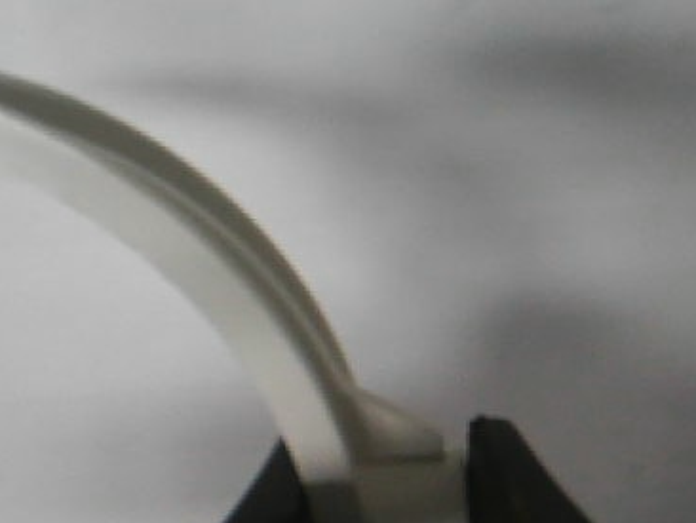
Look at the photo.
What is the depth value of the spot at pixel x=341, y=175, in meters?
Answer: 0.181 meters, roughly.
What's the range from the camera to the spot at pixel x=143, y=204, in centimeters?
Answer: Roughly 9.4 centimeters.
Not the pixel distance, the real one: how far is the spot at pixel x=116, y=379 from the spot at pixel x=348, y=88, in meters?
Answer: Estimated: 0.073 meters.
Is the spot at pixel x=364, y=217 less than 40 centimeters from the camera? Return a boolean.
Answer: true
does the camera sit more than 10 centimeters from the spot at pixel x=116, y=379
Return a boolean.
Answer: true
